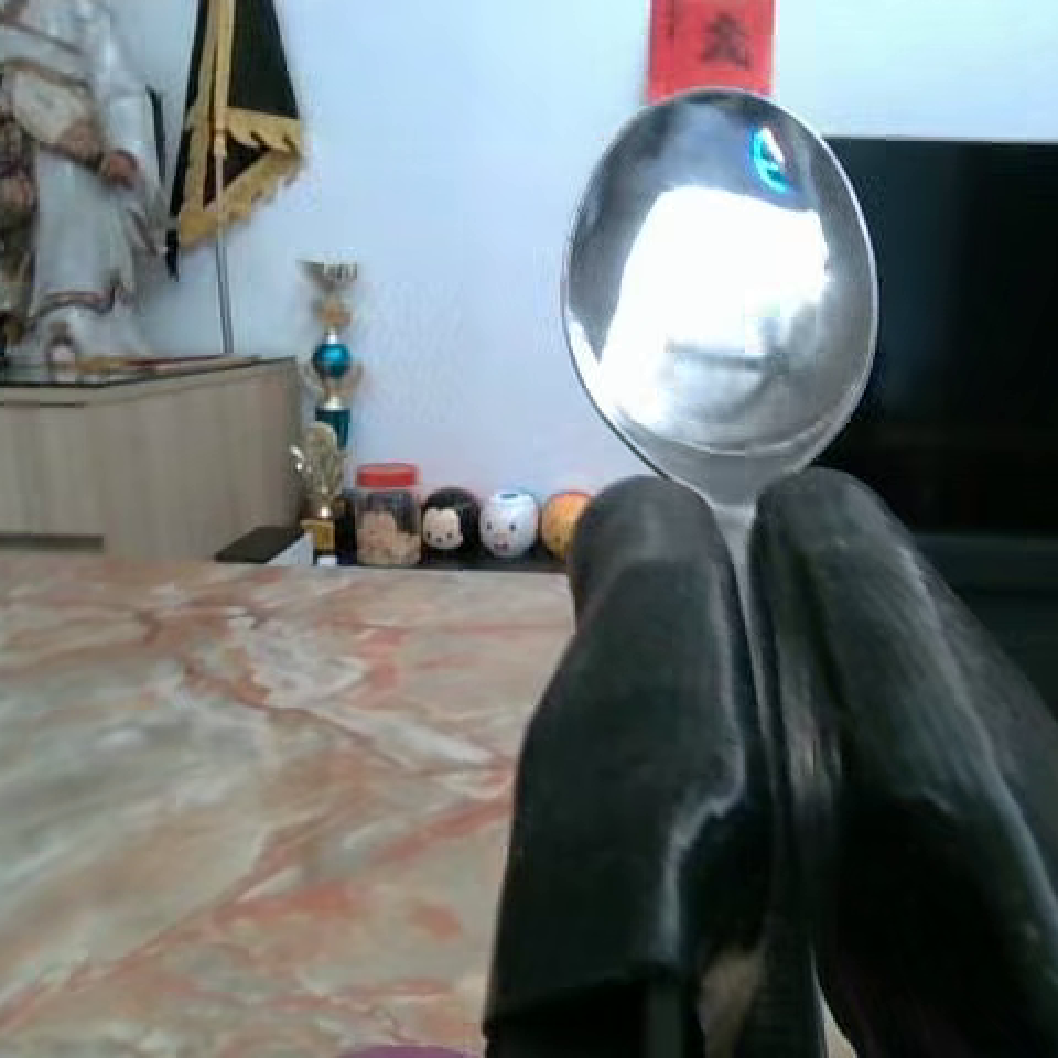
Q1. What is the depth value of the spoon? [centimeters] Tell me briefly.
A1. Estimated at 11.3cm.

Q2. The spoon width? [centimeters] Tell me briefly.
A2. Close to 4.4cm.

